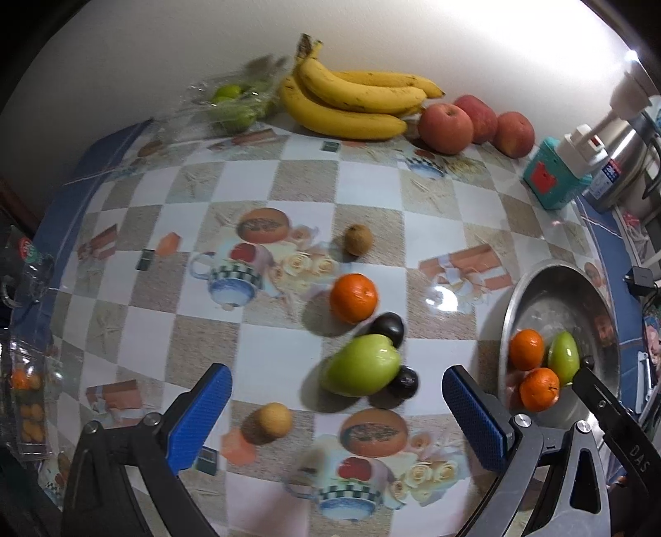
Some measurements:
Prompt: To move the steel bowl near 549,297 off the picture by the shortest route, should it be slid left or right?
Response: right

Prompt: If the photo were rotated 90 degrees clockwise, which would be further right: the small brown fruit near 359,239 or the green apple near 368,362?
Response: the small brown fruit

